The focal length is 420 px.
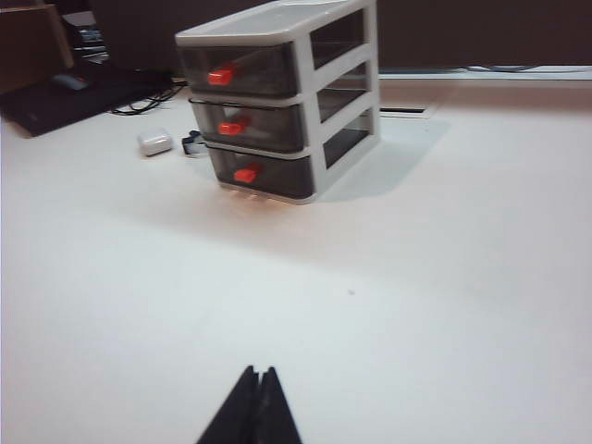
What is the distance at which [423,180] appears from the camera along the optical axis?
1.366ft

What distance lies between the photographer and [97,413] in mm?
250

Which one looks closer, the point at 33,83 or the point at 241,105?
the point at 241,105

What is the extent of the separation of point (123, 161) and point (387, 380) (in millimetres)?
473

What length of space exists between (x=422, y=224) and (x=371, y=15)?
0.218 meters

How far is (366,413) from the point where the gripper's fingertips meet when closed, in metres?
0.153

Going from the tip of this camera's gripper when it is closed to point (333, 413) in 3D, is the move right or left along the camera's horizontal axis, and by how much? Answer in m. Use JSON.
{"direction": "right", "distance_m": 0.026}

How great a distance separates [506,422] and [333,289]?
5.30 inches

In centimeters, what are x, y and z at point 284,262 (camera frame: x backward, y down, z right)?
(-34.3, 3.4, -1.4)

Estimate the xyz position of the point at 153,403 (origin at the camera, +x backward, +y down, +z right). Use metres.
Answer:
(-0.250, 0.108, -0.088)

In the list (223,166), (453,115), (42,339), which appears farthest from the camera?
(453,115)

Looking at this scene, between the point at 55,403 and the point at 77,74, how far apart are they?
0.806 meters

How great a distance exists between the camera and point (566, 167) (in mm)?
396

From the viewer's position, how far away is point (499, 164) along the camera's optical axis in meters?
0.421

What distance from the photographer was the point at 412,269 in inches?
12.35

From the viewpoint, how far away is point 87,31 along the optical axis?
4.169 feet

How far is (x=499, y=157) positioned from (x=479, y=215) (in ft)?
0.358

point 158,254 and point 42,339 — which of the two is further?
point 158,254

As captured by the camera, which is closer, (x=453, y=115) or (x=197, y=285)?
(x=197, y=285)

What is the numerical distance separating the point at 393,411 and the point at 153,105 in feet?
2.291

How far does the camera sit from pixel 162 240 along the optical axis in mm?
396

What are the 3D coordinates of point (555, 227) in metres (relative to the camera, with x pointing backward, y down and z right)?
(-0.329, 0.005, 0.198)

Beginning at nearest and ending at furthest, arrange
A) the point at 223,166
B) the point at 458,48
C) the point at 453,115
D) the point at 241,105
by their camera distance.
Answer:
the point at 241,105 → the point at 223,166 → the point at 453,115 → the point at 458,48

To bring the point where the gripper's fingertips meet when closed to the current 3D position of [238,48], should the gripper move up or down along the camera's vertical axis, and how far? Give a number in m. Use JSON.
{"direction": "up", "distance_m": 0.177}

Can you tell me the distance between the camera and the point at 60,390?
0.267 meters

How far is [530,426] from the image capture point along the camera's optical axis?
208 millimetres

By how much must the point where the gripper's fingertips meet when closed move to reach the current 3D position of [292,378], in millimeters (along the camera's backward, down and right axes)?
(-155, 57, 4)
